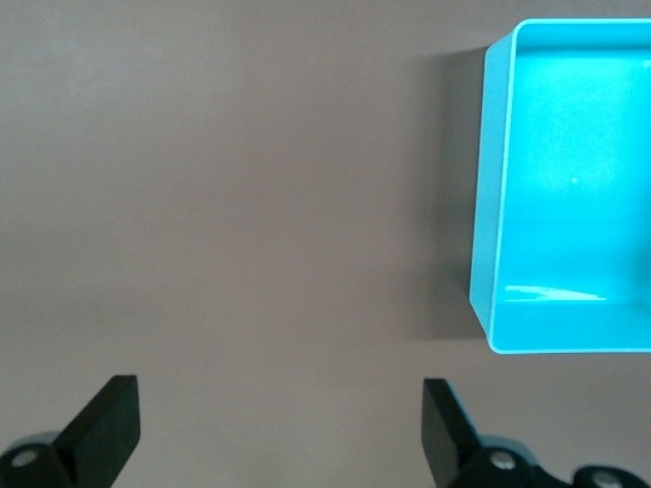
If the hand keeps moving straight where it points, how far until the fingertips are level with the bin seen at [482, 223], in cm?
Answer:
31.5 cm
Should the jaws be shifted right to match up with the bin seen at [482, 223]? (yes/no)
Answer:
yes
